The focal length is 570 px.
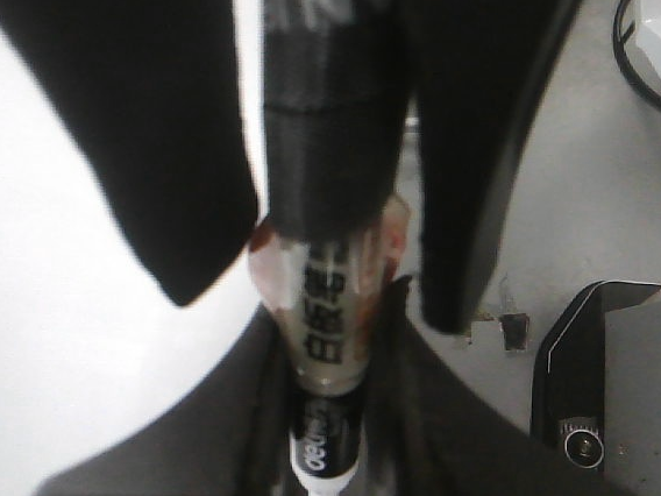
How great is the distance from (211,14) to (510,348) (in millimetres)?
1028

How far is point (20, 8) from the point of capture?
2.46 inches

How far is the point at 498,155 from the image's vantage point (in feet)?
0.214

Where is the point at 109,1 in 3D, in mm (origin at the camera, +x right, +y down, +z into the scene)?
(-25, -28, 63)

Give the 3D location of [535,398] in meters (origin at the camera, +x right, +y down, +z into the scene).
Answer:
(0.336, 0.245, 0.955)

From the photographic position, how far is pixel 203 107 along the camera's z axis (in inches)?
3.05

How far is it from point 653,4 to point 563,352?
0.634 metres

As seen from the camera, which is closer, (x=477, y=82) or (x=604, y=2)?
(x=477, y=82)

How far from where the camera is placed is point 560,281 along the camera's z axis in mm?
1034

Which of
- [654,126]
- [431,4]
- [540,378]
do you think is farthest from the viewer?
[654,126]

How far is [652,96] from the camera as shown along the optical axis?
3.670 ft

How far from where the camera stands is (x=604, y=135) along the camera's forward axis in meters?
1.114

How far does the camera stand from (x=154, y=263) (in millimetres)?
97

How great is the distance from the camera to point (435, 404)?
0.271ft

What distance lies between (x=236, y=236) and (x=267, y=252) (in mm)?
10

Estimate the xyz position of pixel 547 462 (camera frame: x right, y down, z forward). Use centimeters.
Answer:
(2.6, 2.6, 7.1)

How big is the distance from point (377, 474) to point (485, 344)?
0.996 metres

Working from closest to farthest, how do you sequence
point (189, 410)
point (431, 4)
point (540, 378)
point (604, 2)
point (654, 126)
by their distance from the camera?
point (431, 4)
point (189, 410)
point (540, 378)
point (654, 126)
point (604, 2)

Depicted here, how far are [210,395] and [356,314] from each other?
26 mm

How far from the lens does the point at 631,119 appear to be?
111.3 centimetres

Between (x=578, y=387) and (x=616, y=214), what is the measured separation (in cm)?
36.9

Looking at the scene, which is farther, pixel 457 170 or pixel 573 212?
pixel 573 212

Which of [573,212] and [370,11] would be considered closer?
[370,11]
